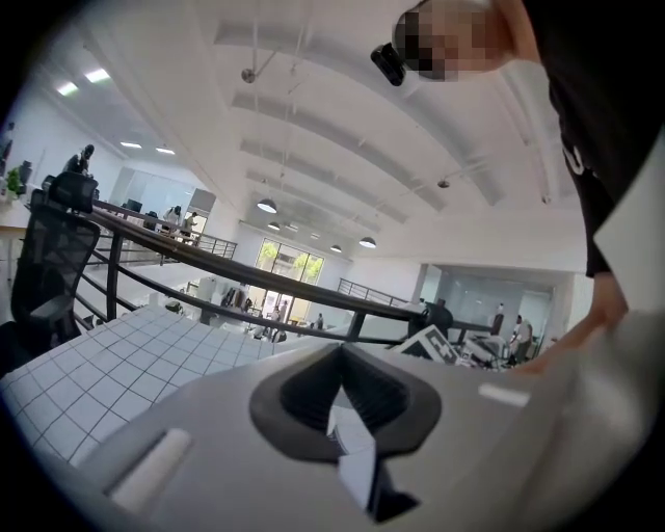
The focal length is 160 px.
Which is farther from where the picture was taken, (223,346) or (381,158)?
(381,158)

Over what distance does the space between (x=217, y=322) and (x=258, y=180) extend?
15.993ft

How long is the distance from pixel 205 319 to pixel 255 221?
3892 mm

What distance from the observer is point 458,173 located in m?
2.138

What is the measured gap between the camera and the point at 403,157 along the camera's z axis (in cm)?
265.8

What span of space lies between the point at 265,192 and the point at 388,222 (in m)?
4.700

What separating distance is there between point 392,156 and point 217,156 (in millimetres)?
3842

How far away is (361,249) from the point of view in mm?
6285

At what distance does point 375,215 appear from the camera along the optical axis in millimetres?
5210

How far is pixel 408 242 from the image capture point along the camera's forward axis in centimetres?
467.9

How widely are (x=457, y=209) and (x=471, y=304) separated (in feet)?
9.490

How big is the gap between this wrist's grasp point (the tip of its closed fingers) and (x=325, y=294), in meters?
0.648

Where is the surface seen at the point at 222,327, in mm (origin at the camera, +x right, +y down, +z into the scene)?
(-3589, 1983, 4169)

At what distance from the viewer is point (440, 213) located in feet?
12.711

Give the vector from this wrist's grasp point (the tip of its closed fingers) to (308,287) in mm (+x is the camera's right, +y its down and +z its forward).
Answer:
(-137, 48, 615)

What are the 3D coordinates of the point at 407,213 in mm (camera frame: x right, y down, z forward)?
(2324, -1685, 4641)

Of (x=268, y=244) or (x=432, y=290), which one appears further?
(x=268, y=244)

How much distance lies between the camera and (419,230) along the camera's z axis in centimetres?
448.3

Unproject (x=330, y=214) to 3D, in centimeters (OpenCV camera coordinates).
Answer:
(-18.0, -200.5, 593.9)

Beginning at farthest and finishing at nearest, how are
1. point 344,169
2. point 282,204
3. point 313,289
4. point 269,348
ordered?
point 282,204, point 344,169, point 313,289, point 269,348

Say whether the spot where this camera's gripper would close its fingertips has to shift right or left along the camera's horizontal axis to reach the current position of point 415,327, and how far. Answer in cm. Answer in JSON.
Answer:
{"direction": "right", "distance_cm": 43.9}

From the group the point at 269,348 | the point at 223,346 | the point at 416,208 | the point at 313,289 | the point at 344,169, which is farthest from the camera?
the point at 416,208

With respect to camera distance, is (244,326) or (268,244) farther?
(268,244)

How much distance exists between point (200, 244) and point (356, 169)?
4.809 m

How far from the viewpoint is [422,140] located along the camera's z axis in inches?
81.77

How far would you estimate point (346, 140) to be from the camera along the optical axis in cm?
265.3

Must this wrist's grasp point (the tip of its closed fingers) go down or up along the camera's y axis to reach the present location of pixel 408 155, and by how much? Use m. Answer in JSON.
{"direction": "up", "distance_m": 2.235}
